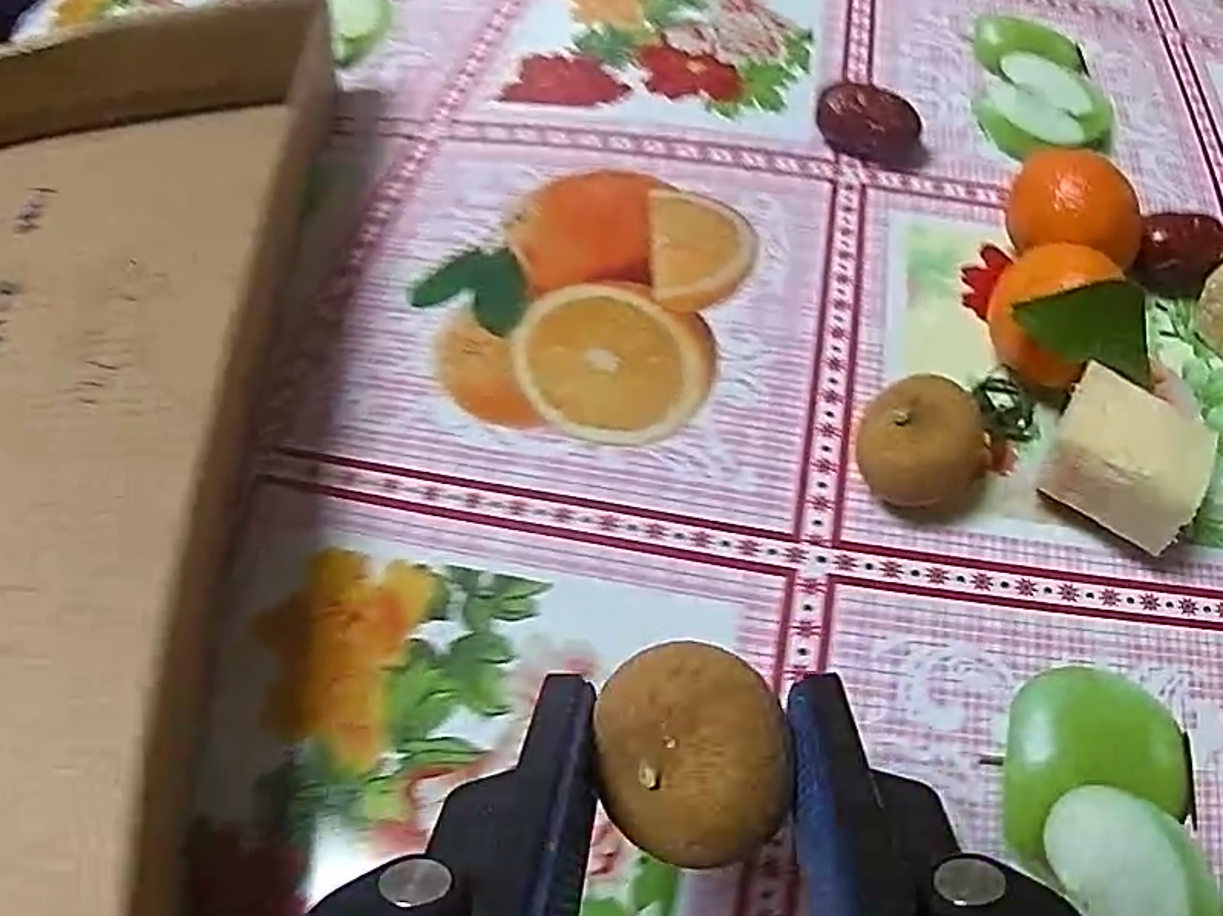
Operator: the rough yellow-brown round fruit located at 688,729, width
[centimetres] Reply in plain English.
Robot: Somewhere near 2.3cm.
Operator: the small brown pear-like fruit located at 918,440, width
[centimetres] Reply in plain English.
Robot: Somewhere near 2.6cm.
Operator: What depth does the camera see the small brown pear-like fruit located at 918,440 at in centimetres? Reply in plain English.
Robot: Its depth is about 18.0cm.
